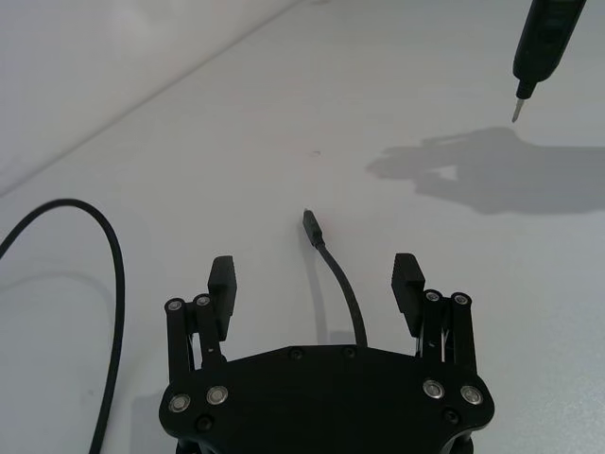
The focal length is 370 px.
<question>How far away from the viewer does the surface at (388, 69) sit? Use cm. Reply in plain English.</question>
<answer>The surface at (388, 69) is at a depth of 40.7 centimetres.</answer>
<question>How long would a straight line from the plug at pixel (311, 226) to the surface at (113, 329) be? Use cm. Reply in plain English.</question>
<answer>Straight-line distance, the plug at pixel (311, 226) to the surface at (113, 329): 14.3 centimetres.</answer>
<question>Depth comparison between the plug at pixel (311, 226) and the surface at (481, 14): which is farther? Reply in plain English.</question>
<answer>Of the plug at pixel (311, 226) and the surface at (481, 14), the camera is farther from the surface at (481, 14).</answer>
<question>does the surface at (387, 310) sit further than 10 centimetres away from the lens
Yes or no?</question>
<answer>yes</answer>
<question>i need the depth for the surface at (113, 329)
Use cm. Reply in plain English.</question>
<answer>The z-distance from the camera to the surface at (113, 329) is 23.5 centimetres.</answer>
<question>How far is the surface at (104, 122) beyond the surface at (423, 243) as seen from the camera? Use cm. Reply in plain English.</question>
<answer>Relative to the surface at (423, 243), the surface at (104, 122) is further back by 19.4 centimetres.</answer>
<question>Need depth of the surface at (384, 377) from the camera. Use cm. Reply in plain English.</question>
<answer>In this image, the depth of the surface at (384, 377) is roughly 10.3 centimetres.</answer>
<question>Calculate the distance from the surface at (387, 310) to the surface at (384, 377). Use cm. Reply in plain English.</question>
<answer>Between the surface at (387, 310) and the surface at (384, 377), the distance is 11.1 centimetres.</answer>
